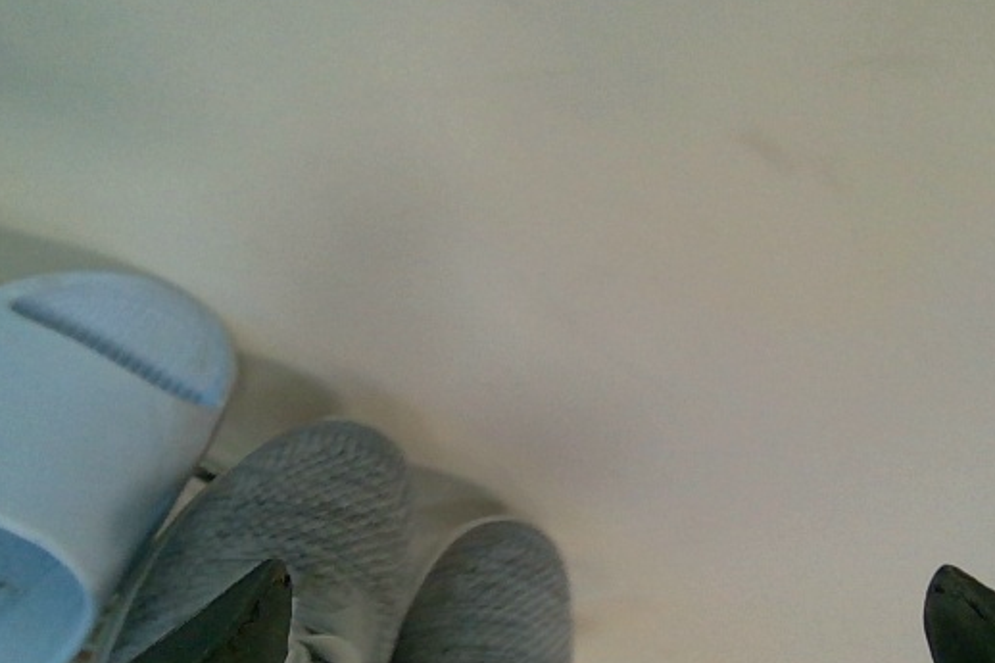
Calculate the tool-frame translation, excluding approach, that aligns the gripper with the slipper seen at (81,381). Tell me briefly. It's 153 millimetres left and 40 millimetres down.
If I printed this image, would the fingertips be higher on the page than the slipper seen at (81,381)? No.
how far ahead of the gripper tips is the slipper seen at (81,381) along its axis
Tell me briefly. Close to 133 millimetres.
